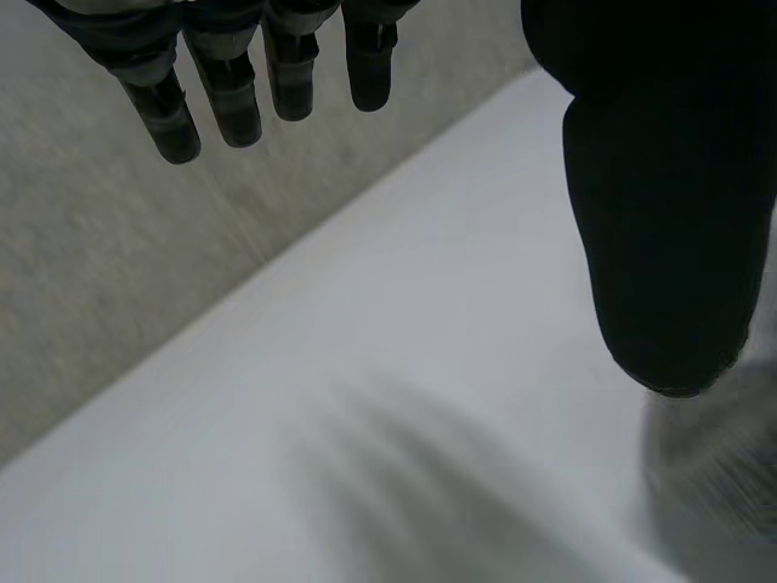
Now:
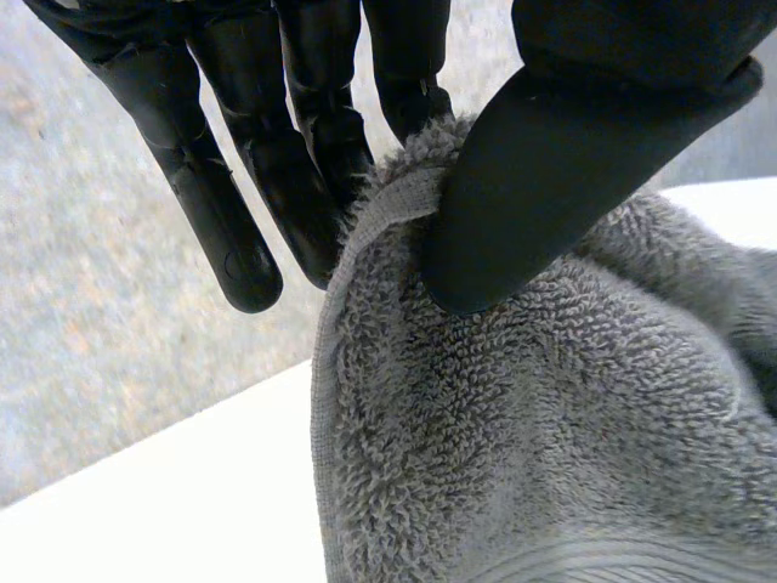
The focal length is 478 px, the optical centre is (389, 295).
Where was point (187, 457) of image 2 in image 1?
[136, 402]
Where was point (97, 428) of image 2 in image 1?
[41, 400]
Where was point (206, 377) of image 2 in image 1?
[135, 331]
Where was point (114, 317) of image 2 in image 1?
[24, 295]
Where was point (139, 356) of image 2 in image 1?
[61, 326]
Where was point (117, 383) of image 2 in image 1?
[47, 355]
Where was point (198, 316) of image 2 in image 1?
[109, 277]
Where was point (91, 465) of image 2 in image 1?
[47, 434]
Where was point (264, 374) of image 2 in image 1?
[189, 317]
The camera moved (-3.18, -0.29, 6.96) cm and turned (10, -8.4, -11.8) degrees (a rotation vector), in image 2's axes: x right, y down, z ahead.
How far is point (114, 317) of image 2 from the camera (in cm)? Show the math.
Same point in image 1: (24, 295)
Lens distortion: small
With the camera's turn undone = (24, 295) rotated by (-10, 8.4, 11.8) degrees = (122, 313)
Parallax in x = 122 - 114 = 8 px, too small to triangulate
Estimated depth ≈ 57.3 cm
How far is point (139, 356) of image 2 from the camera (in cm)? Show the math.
Same point in image 1: (61, 326)
Lens distortion: small
With the camera's turn undone = (61, 326) rotated by (-10, 8.4, 11.8) degrees = (144, 348)
Parallax in y = 348 - 356 = -8 px, too small to triangulate
Estimated depth ≈ 58.9 cm
